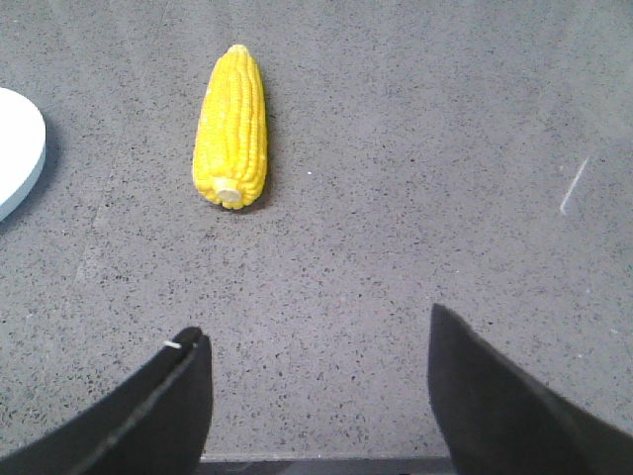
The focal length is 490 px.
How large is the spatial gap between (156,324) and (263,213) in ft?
0.351

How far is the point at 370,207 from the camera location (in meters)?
0.359

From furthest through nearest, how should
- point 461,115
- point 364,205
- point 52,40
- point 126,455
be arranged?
point 52,40 → point 461,115 → point 364,205 → point 126,455

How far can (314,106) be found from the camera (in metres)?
0.430

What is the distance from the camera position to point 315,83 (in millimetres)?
449

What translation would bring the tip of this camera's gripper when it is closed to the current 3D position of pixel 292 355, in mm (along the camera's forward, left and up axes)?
(173, 16, -45)

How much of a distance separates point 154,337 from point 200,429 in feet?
0.675

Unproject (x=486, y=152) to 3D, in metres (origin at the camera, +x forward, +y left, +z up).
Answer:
(0.393, -0.139, 0.059)

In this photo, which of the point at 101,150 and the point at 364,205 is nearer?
the point at 364,205

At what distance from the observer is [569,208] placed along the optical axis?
14.05 inches

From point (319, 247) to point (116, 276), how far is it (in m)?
0.137

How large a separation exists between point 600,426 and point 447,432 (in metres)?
0.041

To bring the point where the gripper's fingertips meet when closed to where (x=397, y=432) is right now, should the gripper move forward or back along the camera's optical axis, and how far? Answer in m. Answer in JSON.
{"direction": "forward", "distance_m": 0.146}

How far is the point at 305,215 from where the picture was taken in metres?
0.355

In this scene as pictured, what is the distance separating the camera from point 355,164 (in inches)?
15.20

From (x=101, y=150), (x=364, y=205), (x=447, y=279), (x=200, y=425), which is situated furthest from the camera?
(x=101, y=150)

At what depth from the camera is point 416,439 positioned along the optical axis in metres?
0.261

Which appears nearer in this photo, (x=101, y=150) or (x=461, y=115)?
(x=101, y=150)

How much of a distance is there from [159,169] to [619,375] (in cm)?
33.8

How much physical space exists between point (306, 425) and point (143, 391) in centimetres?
19.9

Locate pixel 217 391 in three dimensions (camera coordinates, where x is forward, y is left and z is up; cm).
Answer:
(27.7, 5.4, -9.3)

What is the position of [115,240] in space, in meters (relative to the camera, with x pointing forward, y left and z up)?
(0.341, 0.138, -0.010)

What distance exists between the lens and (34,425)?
26.6 cm

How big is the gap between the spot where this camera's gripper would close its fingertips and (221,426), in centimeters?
17.6

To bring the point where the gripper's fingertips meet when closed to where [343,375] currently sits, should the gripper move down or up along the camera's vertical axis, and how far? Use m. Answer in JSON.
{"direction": "down", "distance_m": 0.054}

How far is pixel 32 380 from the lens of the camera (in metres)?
0.281

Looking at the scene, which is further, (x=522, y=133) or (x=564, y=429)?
(x=522, y=133)
